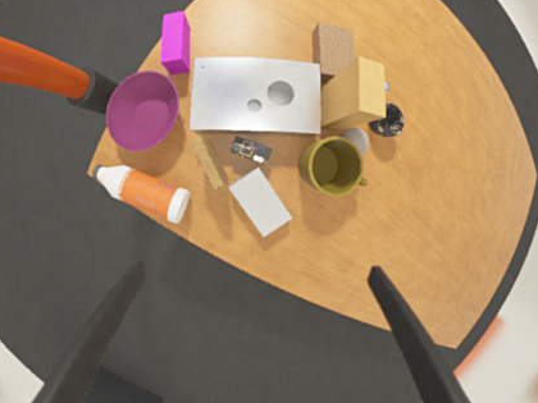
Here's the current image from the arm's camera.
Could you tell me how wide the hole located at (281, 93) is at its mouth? About 4.4cm
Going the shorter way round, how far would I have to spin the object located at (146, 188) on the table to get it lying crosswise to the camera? About 22°
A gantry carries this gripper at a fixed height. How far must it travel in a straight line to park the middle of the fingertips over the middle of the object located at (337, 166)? About 14.1cm
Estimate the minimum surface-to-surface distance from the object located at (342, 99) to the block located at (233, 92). About 1.3cm
